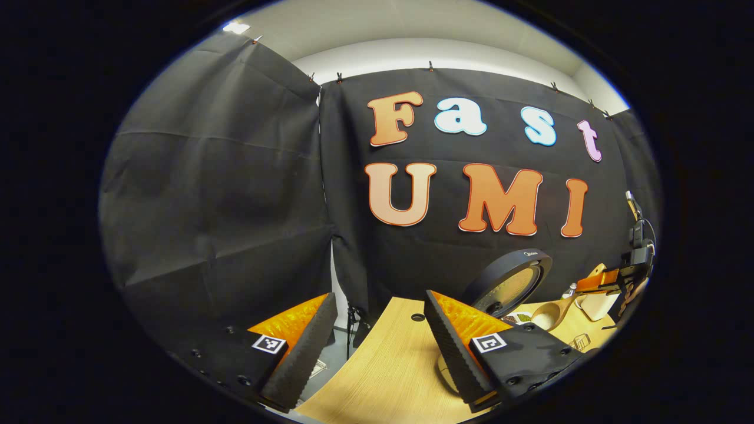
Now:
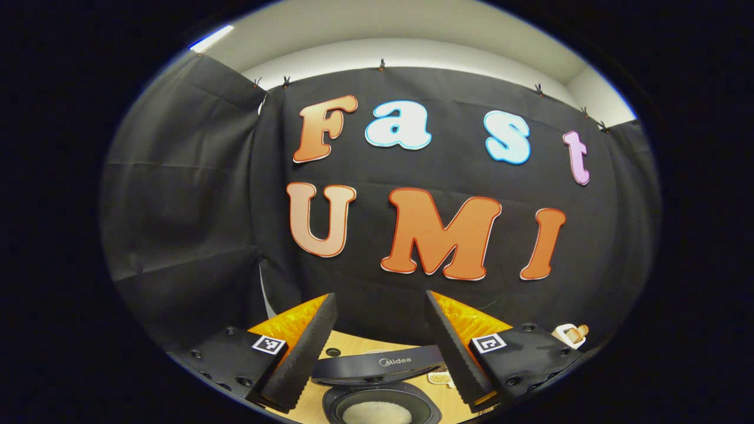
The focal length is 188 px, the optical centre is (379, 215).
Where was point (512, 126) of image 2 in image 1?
[541, 118]
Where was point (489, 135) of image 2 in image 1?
[526, 125]
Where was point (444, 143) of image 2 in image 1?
[495, 130]
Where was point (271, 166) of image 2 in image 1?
[341, 152]
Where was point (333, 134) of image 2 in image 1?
[407, 123]
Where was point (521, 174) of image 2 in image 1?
[552, 152]
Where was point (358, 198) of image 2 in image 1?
[438, 172]
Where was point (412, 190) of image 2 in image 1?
[480, 165]
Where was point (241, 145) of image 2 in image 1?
[311, 132]
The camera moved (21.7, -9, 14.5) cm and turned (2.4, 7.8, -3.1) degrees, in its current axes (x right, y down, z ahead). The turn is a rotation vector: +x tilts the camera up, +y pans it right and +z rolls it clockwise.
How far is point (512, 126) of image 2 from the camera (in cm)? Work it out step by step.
Same point in image 1: (541, 118)
Lens distortion: too large to triangulate
Depth ~ 48.0 cm
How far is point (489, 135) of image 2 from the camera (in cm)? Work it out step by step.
Same point in image 1: (526, 125)
Lens distortion: too large to triangulate
Depth ~ 50.6 cm
